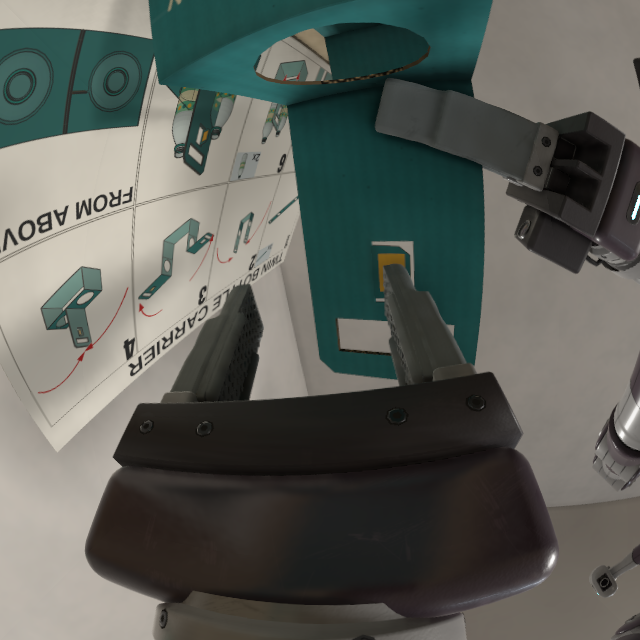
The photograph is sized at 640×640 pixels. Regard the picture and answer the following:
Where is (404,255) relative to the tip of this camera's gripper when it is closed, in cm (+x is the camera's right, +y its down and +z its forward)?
(4.6, -2.4, 0.6)

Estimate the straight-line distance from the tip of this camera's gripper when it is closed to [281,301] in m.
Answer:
0.97

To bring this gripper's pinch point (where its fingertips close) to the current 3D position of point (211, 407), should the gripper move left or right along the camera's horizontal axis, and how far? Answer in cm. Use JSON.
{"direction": "left", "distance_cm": 2.6}

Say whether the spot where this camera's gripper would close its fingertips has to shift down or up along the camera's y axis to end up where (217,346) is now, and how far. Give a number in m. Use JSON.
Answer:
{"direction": "down", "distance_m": 0.021}

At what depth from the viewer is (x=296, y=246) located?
1.03 metres

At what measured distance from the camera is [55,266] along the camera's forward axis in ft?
0.38

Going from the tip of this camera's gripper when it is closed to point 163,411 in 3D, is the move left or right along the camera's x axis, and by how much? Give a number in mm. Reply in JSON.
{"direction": "left", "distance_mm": 41}

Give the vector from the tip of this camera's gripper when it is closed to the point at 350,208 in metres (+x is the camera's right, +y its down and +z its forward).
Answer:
(0.017, -0.051, 0.007)

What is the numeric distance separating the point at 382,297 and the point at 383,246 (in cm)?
3.0

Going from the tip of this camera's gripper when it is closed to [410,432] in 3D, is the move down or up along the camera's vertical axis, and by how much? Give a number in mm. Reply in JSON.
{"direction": "down", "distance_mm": 33}

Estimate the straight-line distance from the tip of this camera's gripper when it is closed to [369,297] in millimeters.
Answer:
39

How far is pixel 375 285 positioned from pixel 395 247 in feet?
0.08

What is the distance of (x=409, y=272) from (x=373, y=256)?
2.2cm

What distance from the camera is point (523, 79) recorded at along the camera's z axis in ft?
1.69

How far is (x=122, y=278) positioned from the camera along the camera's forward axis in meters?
0.17

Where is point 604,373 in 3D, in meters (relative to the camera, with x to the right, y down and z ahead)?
(1.107, 0.208, 0.802)

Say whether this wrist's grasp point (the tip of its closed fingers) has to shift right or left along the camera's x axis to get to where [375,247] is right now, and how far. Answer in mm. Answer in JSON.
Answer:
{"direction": "right", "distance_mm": 31}

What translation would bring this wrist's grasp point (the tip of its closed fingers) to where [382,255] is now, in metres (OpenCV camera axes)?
(0.035, -0.025, 0.011)

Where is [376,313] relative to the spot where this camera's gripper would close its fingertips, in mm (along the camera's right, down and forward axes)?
(34, 7, 27)

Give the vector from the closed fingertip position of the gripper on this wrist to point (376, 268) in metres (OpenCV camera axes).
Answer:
(0.032, -0.018, 0.016)
